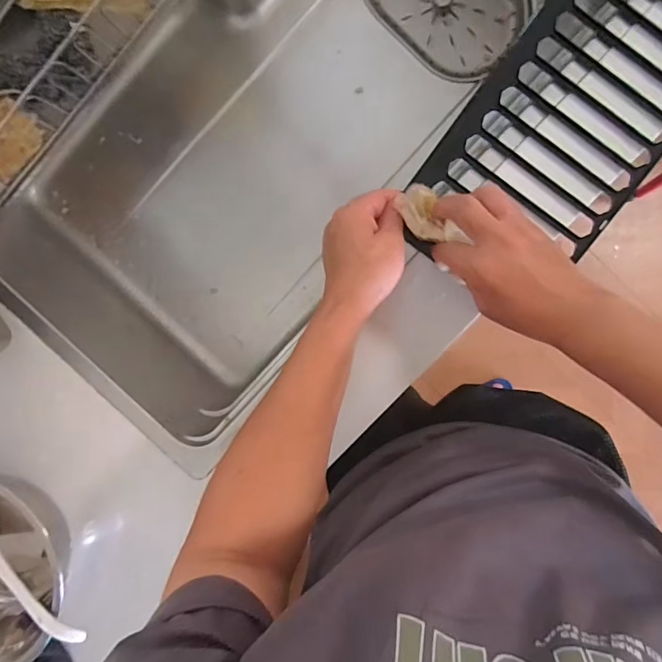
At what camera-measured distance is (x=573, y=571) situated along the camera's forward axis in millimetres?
252

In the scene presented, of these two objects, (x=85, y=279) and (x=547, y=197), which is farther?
(x=85, y=279)

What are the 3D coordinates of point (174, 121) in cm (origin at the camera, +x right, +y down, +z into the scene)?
(-21.0, -28.5, 62.7)

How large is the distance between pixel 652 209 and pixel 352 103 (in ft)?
3.388

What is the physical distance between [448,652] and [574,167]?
39.6 cm

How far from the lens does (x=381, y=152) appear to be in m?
0.605

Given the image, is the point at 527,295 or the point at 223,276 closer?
the point at 527,295

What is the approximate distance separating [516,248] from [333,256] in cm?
15.0

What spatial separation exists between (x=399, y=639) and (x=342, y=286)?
25.3 cm

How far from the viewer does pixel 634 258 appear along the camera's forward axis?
1.235 metres

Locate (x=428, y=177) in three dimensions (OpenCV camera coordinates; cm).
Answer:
(9.4, -14.4, 41.4)

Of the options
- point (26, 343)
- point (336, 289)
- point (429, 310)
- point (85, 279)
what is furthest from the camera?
point (85, 279)

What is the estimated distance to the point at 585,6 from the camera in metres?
0.375

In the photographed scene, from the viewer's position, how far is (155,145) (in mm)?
635

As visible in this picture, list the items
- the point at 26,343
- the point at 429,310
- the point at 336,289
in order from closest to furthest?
1. the point at 336,289
2. the point at 429,310
3. the point at 26,343

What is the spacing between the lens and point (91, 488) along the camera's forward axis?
485 millimetres

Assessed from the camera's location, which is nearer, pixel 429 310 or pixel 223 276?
pixel 429 310

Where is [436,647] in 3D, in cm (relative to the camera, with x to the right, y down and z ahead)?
(4.8, 14.1, 19.4)

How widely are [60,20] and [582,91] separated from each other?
0.508 metres

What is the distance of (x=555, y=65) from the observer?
0.391 m

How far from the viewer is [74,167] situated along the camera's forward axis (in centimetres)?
62.4

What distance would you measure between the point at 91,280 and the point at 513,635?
59.0 centimetres

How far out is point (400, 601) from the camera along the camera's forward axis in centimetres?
20.9
